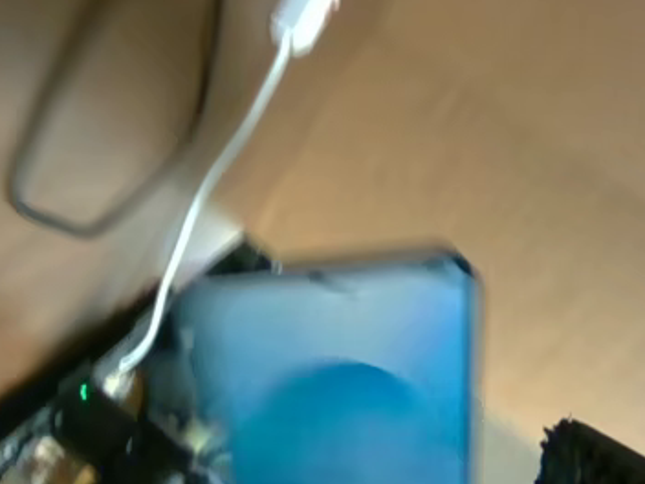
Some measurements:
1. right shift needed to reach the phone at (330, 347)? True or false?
True
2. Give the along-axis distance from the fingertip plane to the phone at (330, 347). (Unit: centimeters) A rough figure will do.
7 cm
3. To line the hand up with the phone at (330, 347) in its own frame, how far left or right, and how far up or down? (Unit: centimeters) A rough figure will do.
Right 2 cm / down 3 cm
